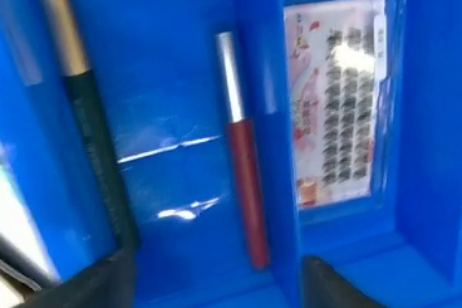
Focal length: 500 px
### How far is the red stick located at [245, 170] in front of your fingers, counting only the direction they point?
Around 8.1 centimetres.

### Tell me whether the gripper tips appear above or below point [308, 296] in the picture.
Above.

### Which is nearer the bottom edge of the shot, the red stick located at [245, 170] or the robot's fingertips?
The robot's fingertips.

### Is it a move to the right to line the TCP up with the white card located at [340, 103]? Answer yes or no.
Yes.

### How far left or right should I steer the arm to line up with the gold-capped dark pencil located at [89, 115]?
Left: 5.4 centimetres.

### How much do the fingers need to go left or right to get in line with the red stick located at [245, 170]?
Right: 1.1 centimetres.

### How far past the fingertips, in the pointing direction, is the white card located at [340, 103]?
Around 11.3 centimetres.

